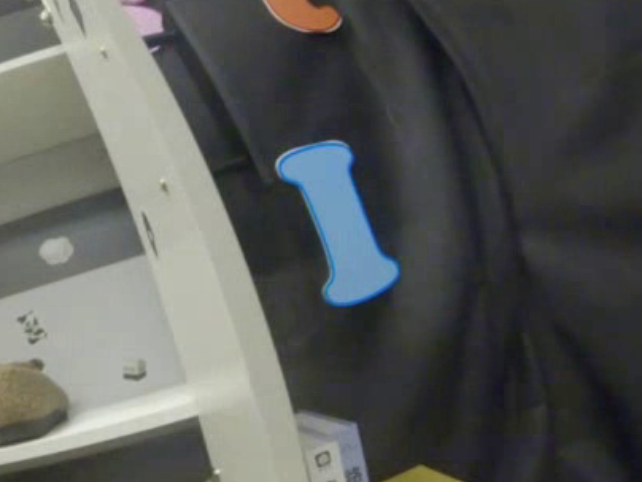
Which is the far one, point (425, 338) or point (105, 201)? Reply in plain English.
Point (425, 338) is the more distant one.
Tell me how far into the scene point (399, 128) sits, measured from the camera. Reply in plain English.
It's about 1.006 m away.
Checking: how far is point (175, 78) from my camera right now? Reply in plain English.
It's roughly 0.874 m from the lens.
Judging from the image, how far is point (191, 212) from point (175, 78)? Reply in plain English.
About 0.770 m apart.
